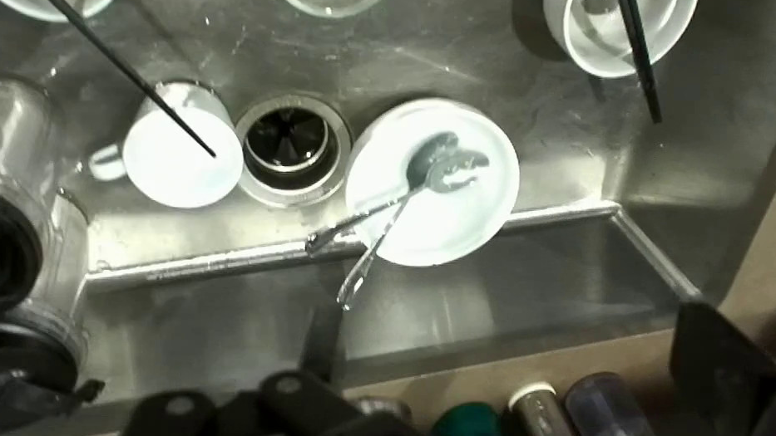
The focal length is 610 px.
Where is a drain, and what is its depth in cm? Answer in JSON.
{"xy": [292, 130], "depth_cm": 62.2}
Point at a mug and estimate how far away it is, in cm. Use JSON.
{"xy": [185, 180], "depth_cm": 53.9}
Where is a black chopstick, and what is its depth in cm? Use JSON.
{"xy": [71, 12], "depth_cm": 43.2}
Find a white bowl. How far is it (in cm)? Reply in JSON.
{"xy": [588, 32], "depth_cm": 55.9}
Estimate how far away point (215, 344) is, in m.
0.584
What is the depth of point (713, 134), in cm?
56.2
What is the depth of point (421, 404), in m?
0.551
